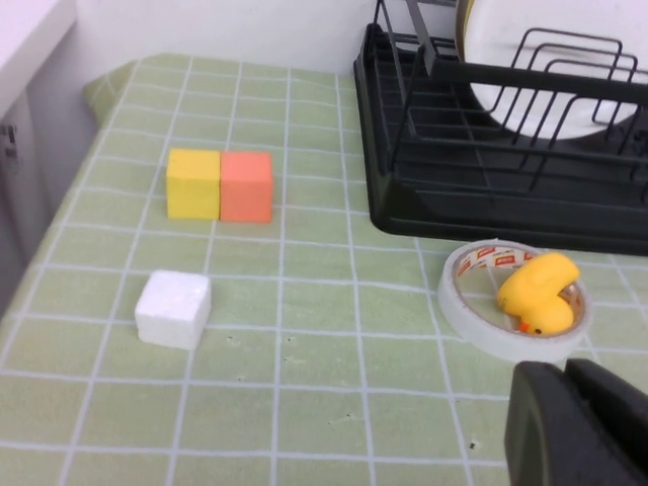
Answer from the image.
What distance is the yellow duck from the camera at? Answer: Roughly 38.1 cm.
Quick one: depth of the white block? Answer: Roughly 35.0 cm.
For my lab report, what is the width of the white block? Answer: Roughly 4.1 cm.
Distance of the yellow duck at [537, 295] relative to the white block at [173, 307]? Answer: Roughly 22.1 cm.
